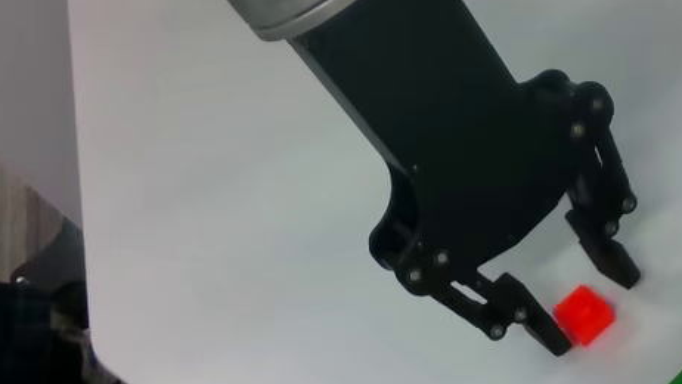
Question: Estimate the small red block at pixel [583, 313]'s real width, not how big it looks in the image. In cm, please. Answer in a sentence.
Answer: To grasp the small red block at pixel [583, 313], the gripper must open about 1.7 centimetres.

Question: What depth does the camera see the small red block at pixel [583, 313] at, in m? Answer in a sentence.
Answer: Relative to the camera, the small red block at pixel [583, 313] sits at a depth of 0.318 metres.

